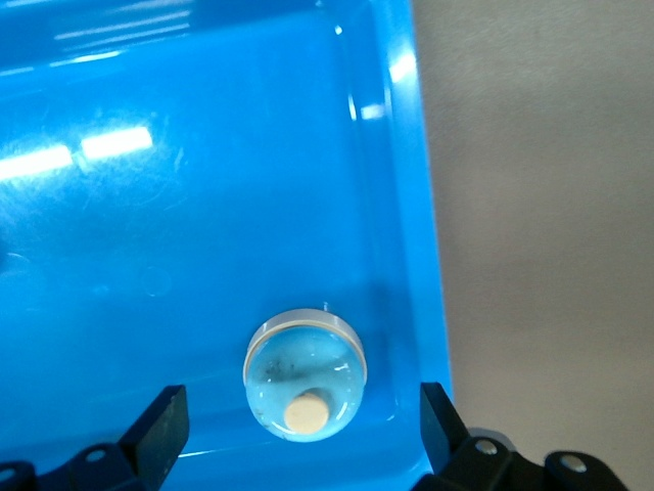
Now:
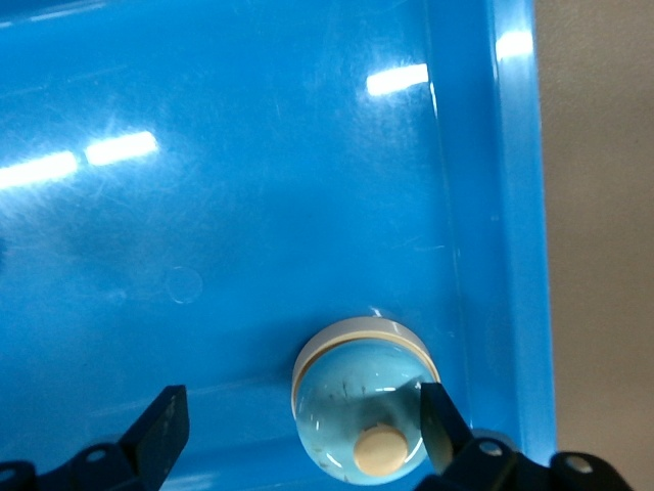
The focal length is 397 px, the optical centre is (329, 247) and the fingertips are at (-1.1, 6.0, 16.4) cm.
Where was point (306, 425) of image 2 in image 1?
[253, 394]
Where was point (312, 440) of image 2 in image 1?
[256, 406]
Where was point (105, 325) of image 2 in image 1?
[92, 316]
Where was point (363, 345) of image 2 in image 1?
[298, 331]
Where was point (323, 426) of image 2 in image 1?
[265, 395]
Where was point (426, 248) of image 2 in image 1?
[351, 247]
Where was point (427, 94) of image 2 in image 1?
[349, 113]
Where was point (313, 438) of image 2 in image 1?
[257, 404]
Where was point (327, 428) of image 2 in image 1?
[267, 396]
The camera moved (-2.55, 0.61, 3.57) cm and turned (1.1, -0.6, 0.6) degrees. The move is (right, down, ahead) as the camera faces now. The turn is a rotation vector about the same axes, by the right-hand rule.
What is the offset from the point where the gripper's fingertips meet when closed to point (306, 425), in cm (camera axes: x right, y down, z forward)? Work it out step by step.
Match in image 1: (253, 394)
Lens distortion: small
Corrected for the turn = (253, 394) rotated by (-1.1, 0.6, -0.6) degrees = (258, 403)
Disparity in x = 258 − 306 = -48 px
Pixels from centre = 258 − 329 = -71 px
Depth = (focal length × move right − pixels from centre × move ahead) ÷ disparity = (397 × (-2.55) − (-71) × 3.57) ÷ (-48) = (-1012.35 − (-253.47)) ÷ (-48) = -758.88 ÷ (-48) = 15.8 cm
Right of the camera = (x − centre x) × depth ÷ focal length = (306 − 329) × 15.8 ÷ 397 = -0.9 cm
Down from the camera = (y − centre y) × depth ÷ focal length = (425 − 247) × 15.8 ÷ 397 = 7.1 cm
Offset = (right, down, depth) − fingertips = (-0.9, 7.1, 15.8) − (-1.1, 6.0, 16.4) = (0.2, 1.1, -0.6) cm
Between the fingers? maybe
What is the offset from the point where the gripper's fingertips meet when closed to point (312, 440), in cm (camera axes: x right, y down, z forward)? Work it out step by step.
Match in image 1: (256, 406)
Lens distortion: small
Corrected for the turn = (256, 406) rotated by (-1.1, 0.6, -0.6) degrees = (261, 415)
Disparity in x = 261 − 312 = -51 px
Pixels from centre = 261 − 329 = -68 px
Depth = (focal length × move right − pixels from centre × move ahead) ÷ disparity = (397 × (-2.55) − (-68) × 3.57) ÷ (-51) = (-1012.35 − (-242.76)) ÷ (-51) = -769.59 ÷ (-51) = 15.1 cm
Right of the camera = (x − centre x) × depth ÷ focal length = (312 − 329) × 15.1 ÷ 397 = -0.6 cm
Down from the camera = (y − centre y) × depth ÷ focal length = (440 − 247) × 15.1 ÷ 397 = 7.3 cm
Offset = (right, down, depth) − fingertips = (-0.6, 7.3, 15.1) − (-1.1, 6.0, 16.4) = (0.5, 1.3, -1.3) cm
Between the fingers? maybe
